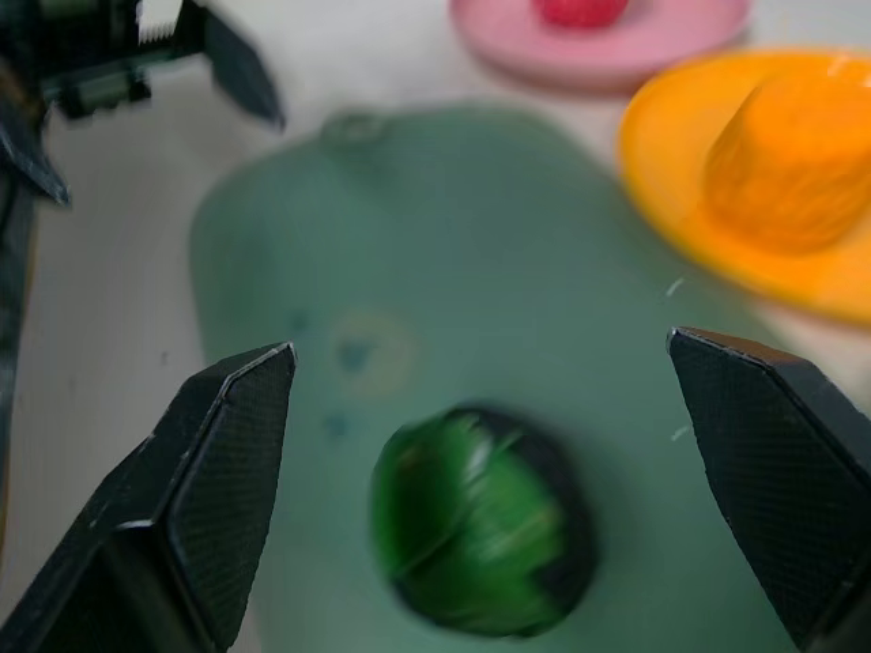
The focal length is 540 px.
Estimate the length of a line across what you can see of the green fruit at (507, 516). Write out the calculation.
True span ~ 5.2 cm
Edge pixels: (383, 565), (580, 488)
Apparent span = sqrt((580 - 383)**2 + (565 - 488)**2) = 212 px
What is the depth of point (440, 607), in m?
0.12
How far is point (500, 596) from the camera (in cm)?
11.5
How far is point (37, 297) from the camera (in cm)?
25.6
